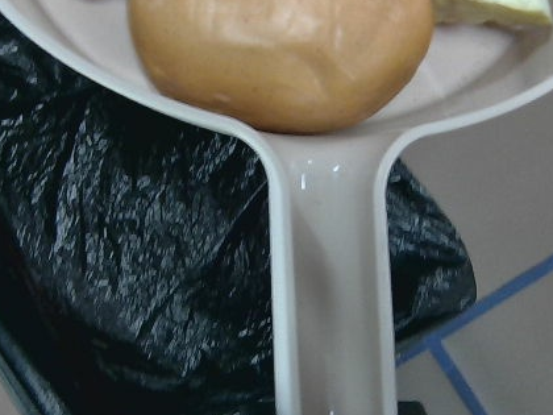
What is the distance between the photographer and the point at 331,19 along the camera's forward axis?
196mm

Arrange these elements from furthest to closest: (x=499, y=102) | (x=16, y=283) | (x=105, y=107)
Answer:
(x=105, y=107), (x=16, y=283), (x=499, y=102)

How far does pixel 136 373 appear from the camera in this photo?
0.35 metres

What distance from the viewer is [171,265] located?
36.8 centimetres

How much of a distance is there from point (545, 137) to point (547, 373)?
0.580 feet

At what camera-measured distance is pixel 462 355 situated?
0.42 m

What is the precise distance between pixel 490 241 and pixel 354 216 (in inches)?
12.78

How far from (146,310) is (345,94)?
0.702 feet

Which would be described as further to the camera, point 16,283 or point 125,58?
point 16,283

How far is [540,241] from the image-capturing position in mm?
447

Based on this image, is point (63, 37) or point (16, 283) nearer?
point (63, 37)

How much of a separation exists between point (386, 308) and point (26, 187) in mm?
284

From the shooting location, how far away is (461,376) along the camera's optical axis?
0.42m

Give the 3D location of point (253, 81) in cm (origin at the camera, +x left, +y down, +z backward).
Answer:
(0.7, -4.1, -19.8)

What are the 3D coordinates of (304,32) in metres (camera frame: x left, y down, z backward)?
(-0.009, -0.055, -0.194)

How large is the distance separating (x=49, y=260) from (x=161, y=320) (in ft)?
0.25

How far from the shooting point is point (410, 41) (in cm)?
20.3

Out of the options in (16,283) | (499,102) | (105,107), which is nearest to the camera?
(499,102)

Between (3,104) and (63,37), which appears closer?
(63,37)

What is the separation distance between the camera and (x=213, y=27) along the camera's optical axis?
195mm

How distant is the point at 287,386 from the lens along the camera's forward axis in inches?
5.59

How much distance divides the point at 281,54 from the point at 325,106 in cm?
2.2

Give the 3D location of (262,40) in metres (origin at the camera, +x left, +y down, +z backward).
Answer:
(0.004, -0.053, -0.194)
